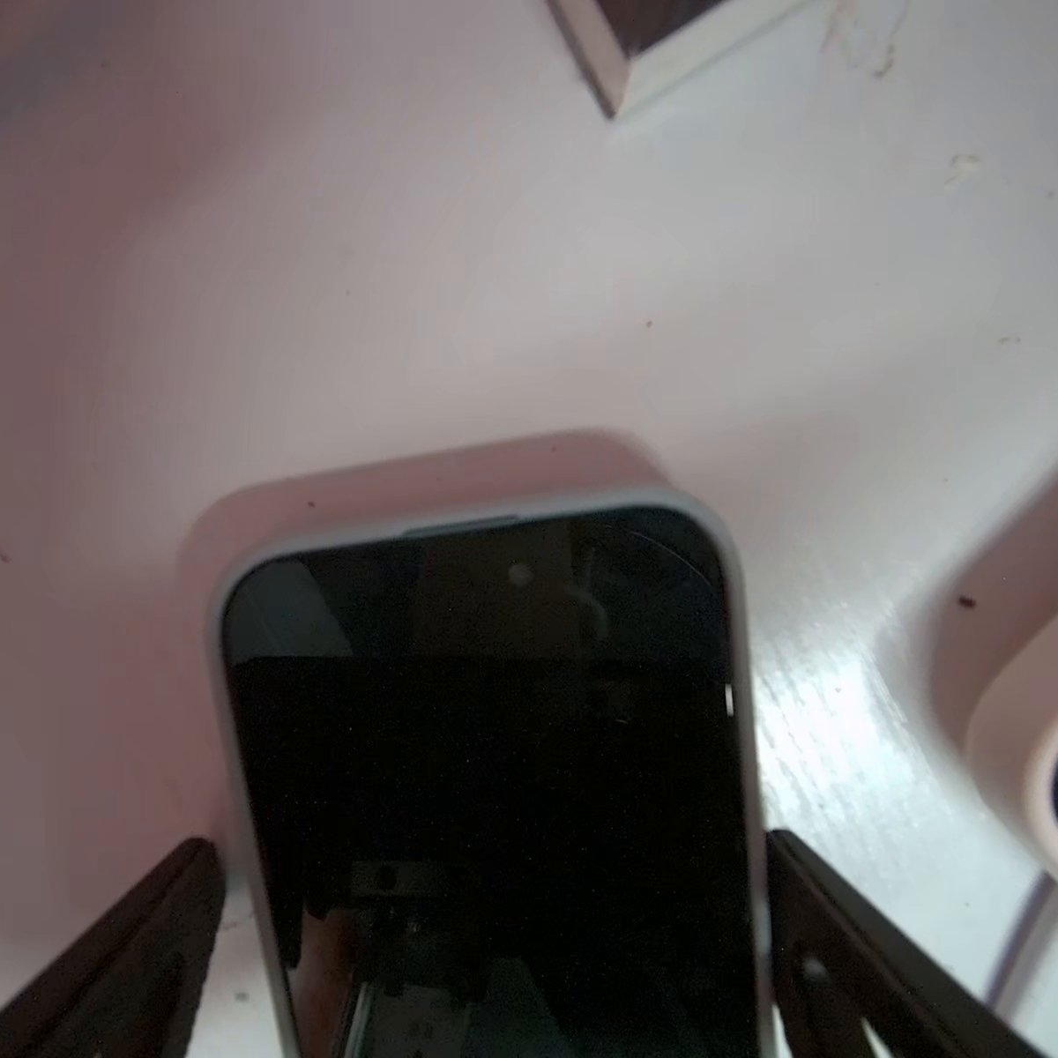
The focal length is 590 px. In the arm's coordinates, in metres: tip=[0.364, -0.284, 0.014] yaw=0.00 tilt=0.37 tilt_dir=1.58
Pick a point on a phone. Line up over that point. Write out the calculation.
Phone: pixel (484, 674)
Where the gripper would land: (487, 860)
Offset right in the image ≈ 0.000 m
Offset up in the image ≈ 0.032 m
Image right, in the arm's axes = (cos(yaw), sin(yaw)) = (cos(0.00), sin(0.00)) = (1.000, 0.000)
Image up, in the arm's axes = (-sin(yaw), cos(yaw)) = (0.000, 1.000)
Move = offset right × image right + offset up × image up = 0.000 × (1.000, 0.000) + 0.032 × (0.000, 1.000) = (0.000, 0.032) m
Goal = tip + move = (0.364, -0.284) + (0.000, 0.032) = (0.364, -0.252) m
Distance to move = √(0.000² + 0.032²) = 0.032 m
Lined up already (within 0.02 m)? 0.032 ≥ 0.02, so no
